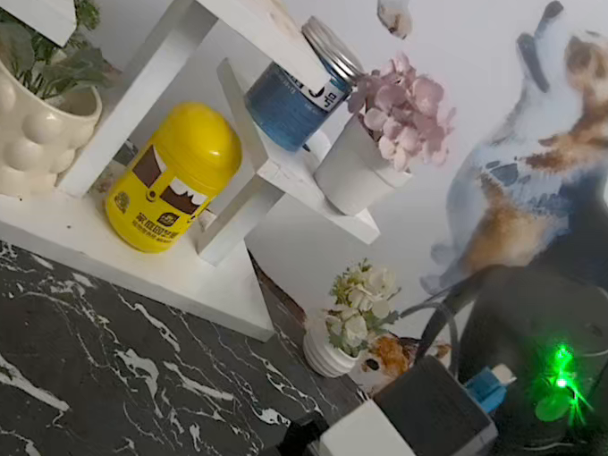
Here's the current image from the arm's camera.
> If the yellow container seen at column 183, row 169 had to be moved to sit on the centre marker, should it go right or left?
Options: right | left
right
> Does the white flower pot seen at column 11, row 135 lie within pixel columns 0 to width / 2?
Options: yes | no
yes
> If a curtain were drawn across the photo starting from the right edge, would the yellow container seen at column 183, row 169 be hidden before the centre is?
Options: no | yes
no
